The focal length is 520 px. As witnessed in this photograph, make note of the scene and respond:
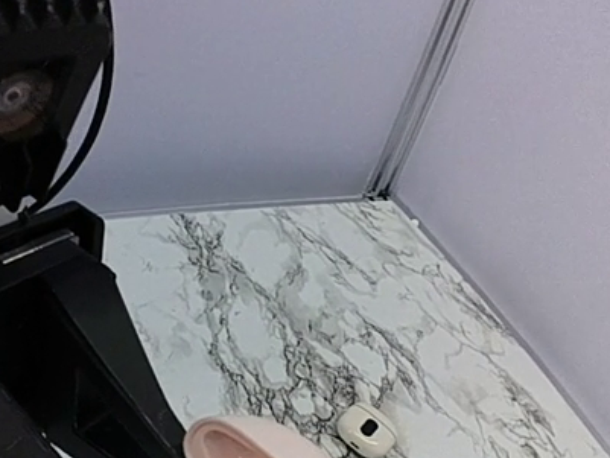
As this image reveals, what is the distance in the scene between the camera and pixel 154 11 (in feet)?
1.734

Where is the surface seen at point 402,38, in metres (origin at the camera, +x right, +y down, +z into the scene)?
(0.148, -0.282, 0.741)

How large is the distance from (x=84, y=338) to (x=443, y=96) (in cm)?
74.9

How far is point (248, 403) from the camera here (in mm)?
443

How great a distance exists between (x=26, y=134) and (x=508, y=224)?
0.696 m

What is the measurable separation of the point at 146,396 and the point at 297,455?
39mm

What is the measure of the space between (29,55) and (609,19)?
0.671m

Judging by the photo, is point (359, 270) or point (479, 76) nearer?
point (359, 270)

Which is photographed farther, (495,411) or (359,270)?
(359,270)

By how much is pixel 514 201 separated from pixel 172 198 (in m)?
0.469

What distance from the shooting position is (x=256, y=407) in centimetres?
44.4

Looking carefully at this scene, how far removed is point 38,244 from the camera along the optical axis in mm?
137

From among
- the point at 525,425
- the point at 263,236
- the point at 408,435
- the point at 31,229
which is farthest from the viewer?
the point at 263,236

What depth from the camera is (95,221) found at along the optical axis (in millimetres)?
157

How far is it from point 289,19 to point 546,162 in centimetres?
37.5

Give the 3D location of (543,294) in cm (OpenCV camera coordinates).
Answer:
(32.1, 8.1, 65.1)

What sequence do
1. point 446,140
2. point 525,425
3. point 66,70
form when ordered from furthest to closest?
point 446,140
point 525,425
point 66,70

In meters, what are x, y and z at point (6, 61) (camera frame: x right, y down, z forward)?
(-0.045, -0.027, 0.068)

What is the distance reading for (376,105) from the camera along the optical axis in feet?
2.619

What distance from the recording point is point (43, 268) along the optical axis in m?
0.124

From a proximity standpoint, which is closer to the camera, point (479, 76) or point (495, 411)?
point (495, 411)

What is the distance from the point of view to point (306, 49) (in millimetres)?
667

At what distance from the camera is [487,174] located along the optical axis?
72.2 cm
